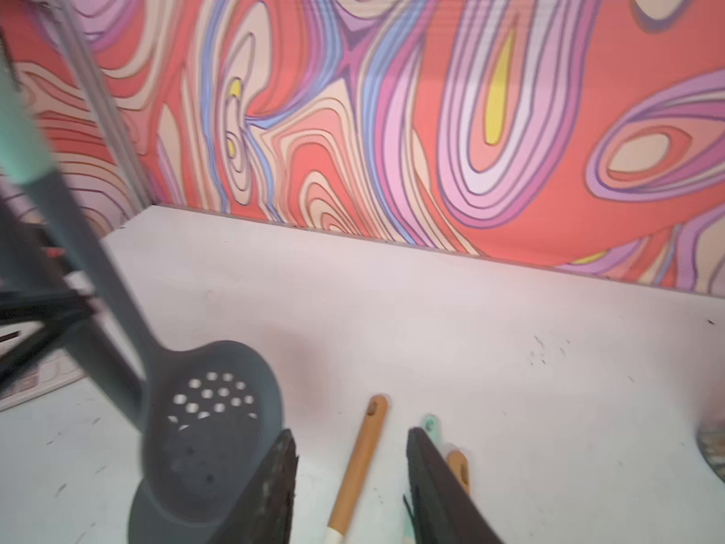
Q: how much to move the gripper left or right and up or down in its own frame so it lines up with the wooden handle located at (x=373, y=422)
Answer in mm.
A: 22 millimeters right; 193 millimeters down
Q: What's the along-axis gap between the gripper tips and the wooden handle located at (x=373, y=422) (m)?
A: approximately 0.162 meters
